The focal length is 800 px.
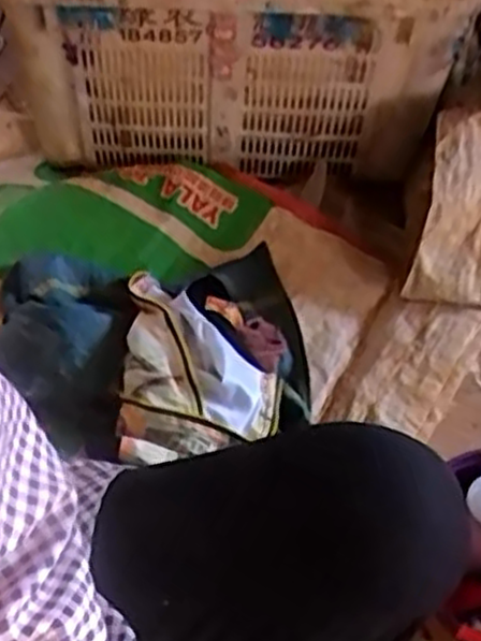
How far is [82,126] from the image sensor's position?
3.907 ft

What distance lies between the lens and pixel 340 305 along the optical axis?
119.2cm

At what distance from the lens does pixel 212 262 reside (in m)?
1.181

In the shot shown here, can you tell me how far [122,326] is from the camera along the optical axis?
1015mm

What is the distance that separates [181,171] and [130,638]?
89.4 centimetres

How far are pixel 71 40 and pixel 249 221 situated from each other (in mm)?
367

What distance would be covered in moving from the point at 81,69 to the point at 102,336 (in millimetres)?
377

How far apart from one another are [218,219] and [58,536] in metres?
0.884

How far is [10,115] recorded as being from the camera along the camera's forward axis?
4.266 feet

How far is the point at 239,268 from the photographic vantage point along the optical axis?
1148mm

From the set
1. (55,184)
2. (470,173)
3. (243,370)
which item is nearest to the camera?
(243,370)

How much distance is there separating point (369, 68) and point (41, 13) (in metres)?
0.437

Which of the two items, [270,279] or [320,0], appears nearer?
[320,0]

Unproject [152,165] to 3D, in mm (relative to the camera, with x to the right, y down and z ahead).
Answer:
(-133, -232, 1204)

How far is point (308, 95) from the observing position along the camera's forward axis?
3.825ft

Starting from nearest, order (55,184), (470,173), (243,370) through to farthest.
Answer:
1. (243,370)
2. (470,173)
3. (55,184)

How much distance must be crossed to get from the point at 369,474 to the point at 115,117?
86.4cm

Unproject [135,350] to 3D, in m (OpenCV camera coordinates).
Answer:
(-0.130, 0.037, 0.975)

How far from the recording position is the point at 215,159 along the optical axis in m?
1.265

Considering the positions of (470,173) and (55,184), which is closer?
(470,173)

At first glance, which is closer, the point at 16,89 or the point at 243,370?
the point at 243,370

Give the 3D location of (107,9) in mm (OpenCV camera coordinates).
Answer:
(-167, -388, 999)

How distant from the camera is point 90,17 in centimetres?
101.0
